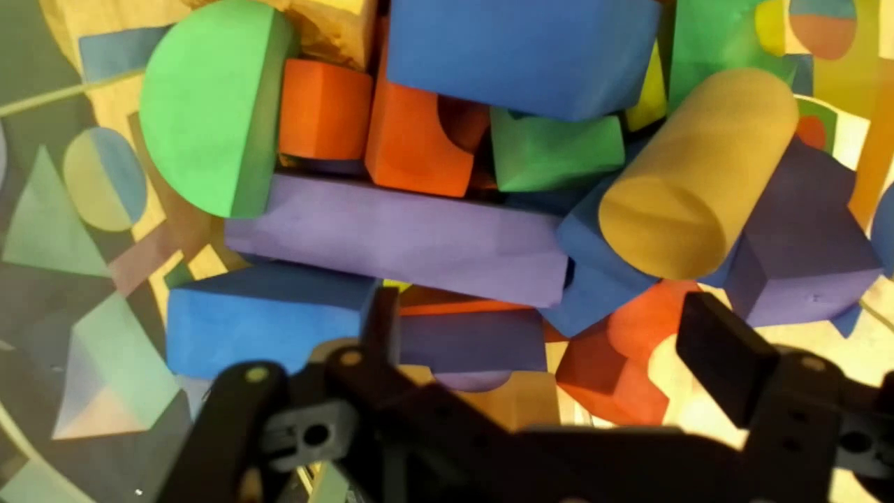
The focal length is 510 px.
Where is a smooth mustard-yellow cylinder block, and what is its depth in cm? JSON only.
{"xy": [698, 171], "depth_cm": 15.1}
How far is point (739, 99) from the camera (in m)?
0.172
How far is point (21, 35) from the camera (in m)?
0.152
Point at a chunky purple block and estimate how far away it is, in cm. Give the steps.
Pixel: (803, 234)
Opposite edges: (770, 325), (854, 173)
Apparent size = sqrt((854 - 770)**2 + (325 - 173)**2) = 174 px
Physical size ~ 6.6 cm
Distance from the camera = focal length * physical size / apparent size = 510 * 6.6 / 174 = 19.3 cm
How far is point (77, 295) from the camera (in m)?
0.171
